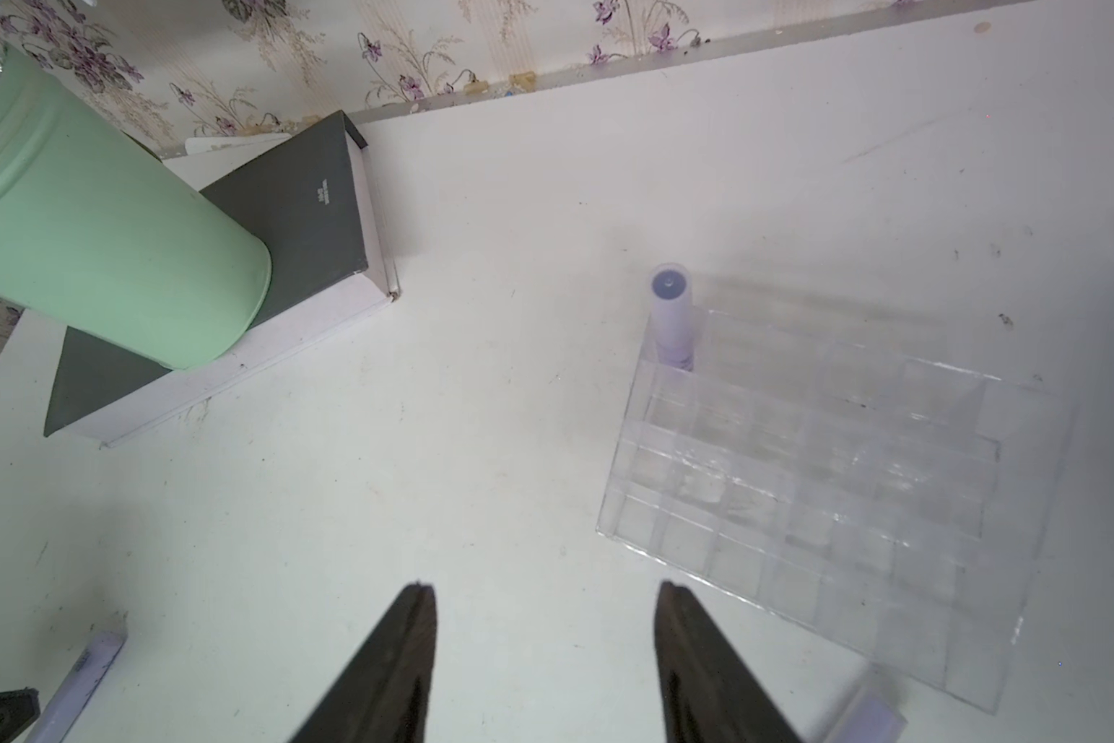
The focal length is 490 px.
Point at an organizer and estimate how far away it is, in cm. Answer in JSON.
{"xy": [837, 476], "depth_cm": 23.6}
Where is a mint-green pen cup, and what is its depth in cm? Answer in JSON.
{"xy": [42, 209], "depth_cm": 23.1}
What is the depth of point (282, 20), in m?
0.44
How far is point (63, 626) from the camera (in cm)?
33.0
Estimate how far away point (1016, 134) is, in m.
0.28
